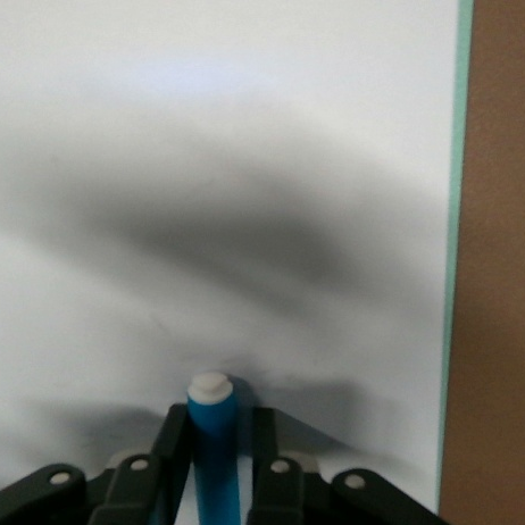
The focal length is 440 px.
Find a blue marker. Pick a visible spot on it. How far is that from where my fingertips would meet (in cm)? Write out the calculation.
Where the fingertips would meet: at (222, 434), depth ≈ 16.4 cm
Blue marker: at (211, 400), depth ≈ 14.3 cm
Ahead = object depth − fingertip depth = 14.3 − 16.4 = -2.1 cm
Right of the fingertips ≈ -0.2 cm
Down from the fingertips ≈ -1.9 cm
Straight-line distance = √(ahead² + right² + down²) = √((-2.1)² + (-0.2)² + (-1.9)²) = 2.8 cm
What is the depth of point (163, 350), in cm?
15.3
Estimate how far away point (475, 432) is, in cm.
16.0
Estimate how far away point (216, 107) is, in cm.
13.5
